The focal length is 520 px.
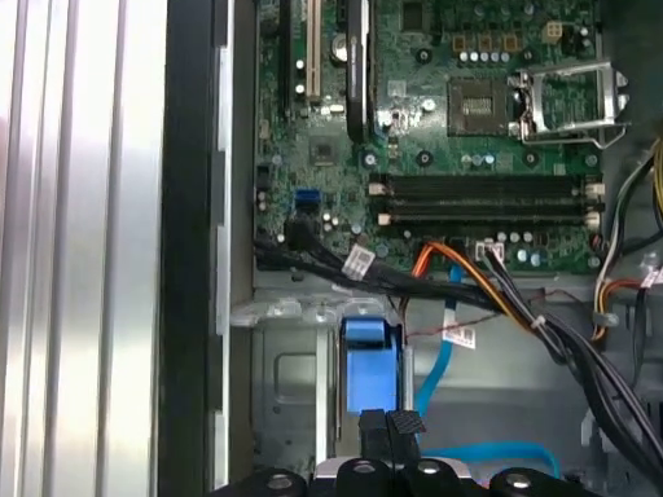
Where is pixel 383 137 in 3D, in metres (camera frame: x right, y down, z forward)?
(0.038, -0.080, 0.367)

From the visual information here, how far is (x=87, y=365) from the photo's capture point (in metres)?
0.397

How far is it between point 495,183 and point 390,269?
0.115m

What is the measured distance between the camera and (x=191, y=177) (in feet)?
0.700

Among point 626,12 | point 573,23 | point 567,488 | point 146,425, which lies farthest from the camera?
point 146,425

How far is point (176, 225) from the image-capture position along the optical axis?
0.698ft

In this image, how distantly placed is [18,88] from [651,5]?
46.1cm

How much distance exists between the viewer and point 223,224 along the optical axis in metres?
0.219

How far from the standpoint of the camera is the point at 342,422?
0.227 meters

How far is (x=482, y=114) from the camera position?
14.21 inches

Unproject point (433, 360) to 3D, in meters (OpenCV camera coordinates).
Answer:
(0.074, 0.081, 0.370)

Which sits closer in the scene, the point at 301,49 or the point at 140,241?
the point at 301,49

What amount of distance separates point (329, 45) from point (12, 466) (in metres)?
0.392

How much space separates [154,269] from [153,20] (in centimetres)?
19.8

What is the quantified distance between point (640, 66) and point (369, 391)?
271 mm

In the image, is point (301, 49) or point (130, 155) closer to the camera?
point (301, 49)

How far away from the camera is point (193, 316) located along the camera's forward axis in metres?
0.212

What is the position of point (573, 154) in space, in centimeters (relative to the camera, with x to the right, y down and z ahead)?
(17.3, -6.7, 35.6)

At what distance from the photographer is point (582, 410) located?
368 mm

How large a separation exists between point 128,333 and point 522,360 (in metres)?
0.296

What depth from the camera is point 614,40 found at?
1.140 feet

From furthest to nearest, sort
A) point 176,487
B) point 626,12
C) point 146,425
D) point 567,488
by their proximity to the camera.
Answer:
point 146,425 → point 626,12 → point 176,487 → point 567,488

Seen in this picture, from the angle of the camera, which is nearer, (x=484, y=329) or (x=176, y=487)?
(x=176, y=487)
